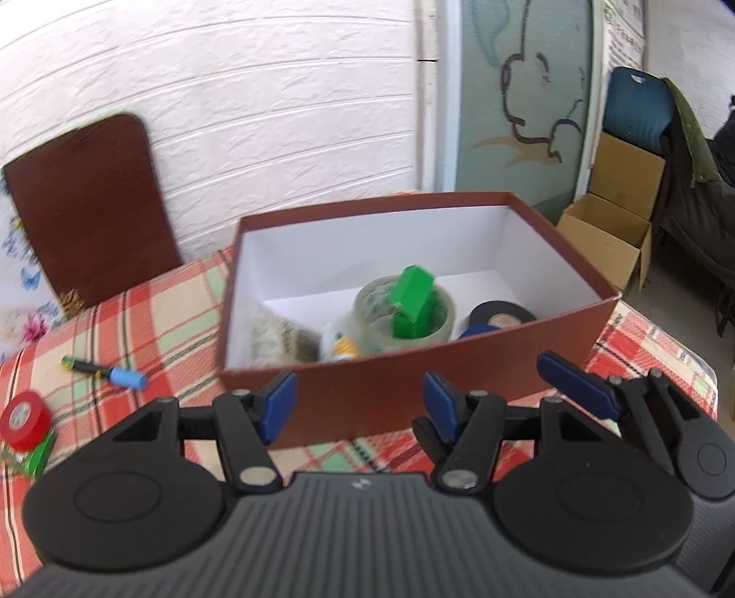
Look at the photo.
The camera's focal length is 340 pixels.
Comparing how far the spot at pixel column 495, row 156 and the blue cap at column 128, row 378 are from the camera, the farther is the spot at pixel column 495, row 156.
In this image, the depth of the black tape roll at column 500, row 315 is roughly 321mm.
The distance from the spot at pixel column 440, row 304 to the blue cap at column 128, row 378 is 309mm.
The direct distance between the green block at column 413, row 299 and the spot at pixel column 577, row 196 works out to 1360mm.
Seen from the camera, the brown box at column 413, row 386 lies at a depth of 204mm.
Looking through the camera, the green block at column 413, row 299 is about 271mm away.
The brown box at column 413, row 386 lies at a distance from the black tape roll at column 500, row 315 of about 163mm.
